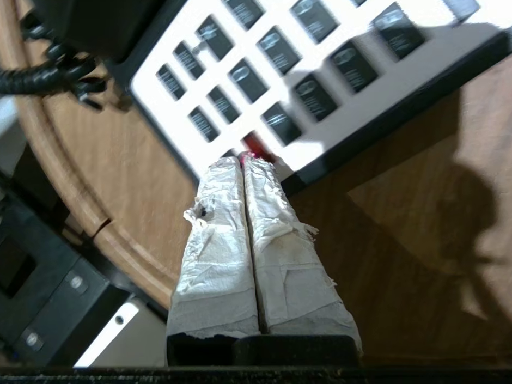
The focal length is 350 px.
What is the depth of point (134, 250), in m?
0.22
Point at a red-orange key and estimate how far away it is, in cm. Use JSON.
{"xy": [253, 146], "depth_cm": 13.7}
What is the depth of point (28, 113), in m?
0.22
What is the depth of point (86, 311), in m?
0.41
